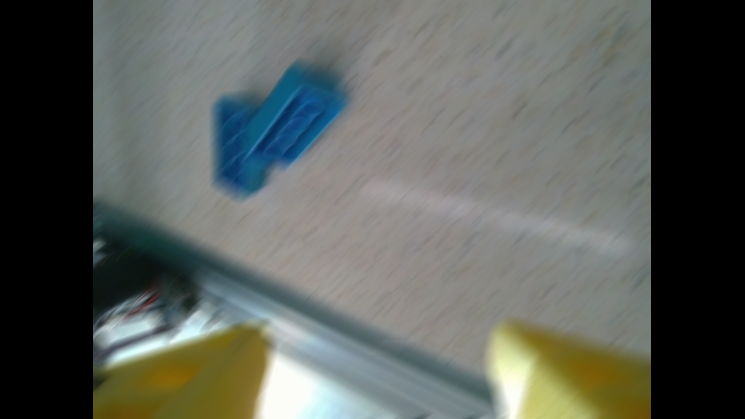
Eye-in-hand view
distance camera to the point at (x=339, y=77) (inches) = 7.8
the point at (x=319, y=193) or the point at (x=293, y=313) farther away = point at (x=293, y=313)
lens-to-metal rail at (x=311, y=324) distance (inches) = 12.0
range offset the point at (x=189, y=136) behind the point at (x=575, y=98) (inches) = 5.9
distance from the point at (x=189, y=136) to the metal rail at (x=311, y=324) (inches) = 7.7
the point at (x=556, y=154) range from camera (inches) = 6.2
